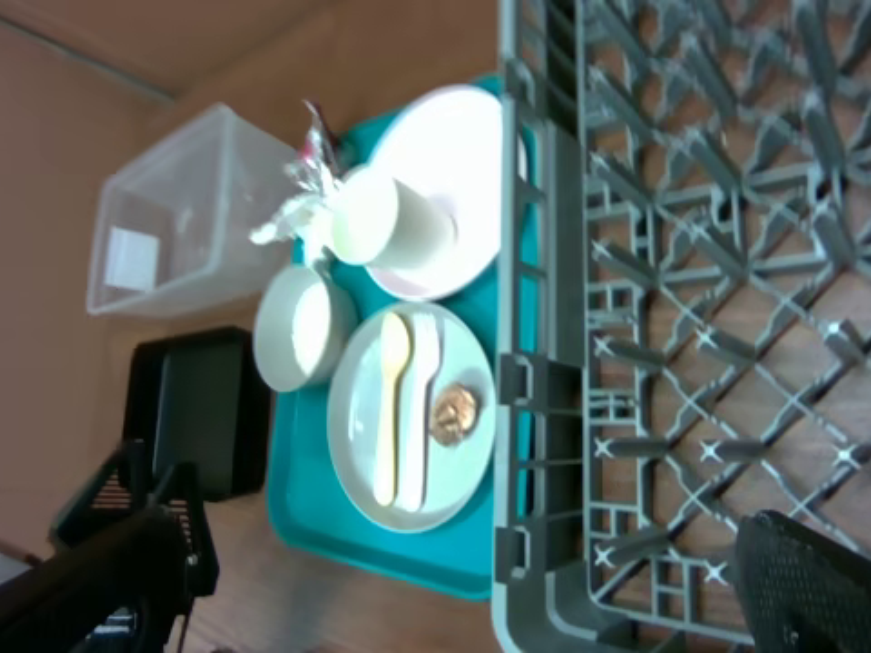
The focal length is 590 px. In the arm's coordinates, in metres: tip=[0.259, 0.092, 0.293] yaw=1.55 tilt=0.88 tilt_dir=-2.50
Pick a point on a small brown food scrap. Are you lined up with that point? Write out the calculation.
Small brown food scrap: at (454, 407)
Spot straight below the gripper: (775, 485)
Gap right in the image ≈ -0.217 m
Gap up in the image ≈ 0.052 m
Image right, in the arm's axes = (cos(yaw), sin(yaw)) = (cos(1.55), sin(1.55)) = (0.021, 1.000)
Image up, in the arm's axes = (-sin(yaw), cos(yaw)) = (-1.000, 0.021)
Move = gap right · image right + gap up · image up = -0.217 · (0.021, 1.000) + 0.052 · (-1.000, 0.021) = (-0.057, -0.216) m
Goal = tip + move = (0.259, 0.092) + (-0.057, -0.216) = (0.202, -0.124) m
Length of the move = √((-0.057)² + (-0.216)²) = 0.223 m
Lined up (within 0.02 m)? 0.223 ≥ 0.02, so no
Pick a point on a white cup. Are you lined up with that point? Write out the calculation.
White cup: at (394, 233)
Spot straight below the gripper: (775, 485)
Gap right in the image ≈ -0.222 m
Gap up in the image ≈ 0.174 m
Image right, in the arm's axes = (cos(yaw), sin(yaw)) = (cos(1.55), sin(1.55)) = (0.021, 1.000)
Image up, in the arm's axes = (-sin(yaw), cos(yaw)) = (-1.000, 0.021)
Move = gap right · image right + gap up · image up = -0.222 · (0.021, 1.000) + 0.174 · (-1.000, 0.021) = (-0.179, -0.218) m
Goal = tip + move = (0.259, 0.092) + (-0.179, -0.218) = (0.080, -0.126) m
Length of the move = √((-0.179)² + (-0.218)²) = 0.282 m
Lined up (within 0.02 m)? 0.282 ≥ 0.02, so no
